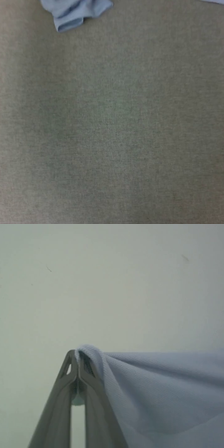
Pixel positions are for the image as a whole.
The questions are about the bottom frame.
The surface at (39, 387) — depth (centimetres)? 27.2 centimetres.
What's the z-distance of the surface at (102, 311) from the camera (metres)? 0.257 metres.
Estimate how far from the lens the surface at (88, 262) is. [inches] 9.8 inches.
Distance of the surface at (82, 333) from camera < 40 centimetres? Yes.
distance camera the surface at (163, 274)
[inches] 10.2 inches.
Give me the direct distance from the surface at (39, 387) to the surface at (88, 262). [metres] 0.240 metres.
